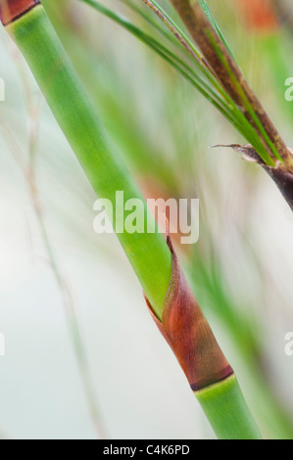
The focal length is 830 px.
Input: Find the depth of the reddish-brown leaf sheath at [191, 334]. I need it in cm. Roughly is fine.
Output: I'd say 21 cm.
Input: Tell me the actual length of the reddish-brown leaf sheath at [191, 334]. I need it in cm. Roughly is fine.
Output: It comes to about 4 cm.
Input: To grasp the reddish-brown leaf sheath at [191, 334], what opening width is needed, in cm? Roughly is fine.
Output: Something like 1 cm.
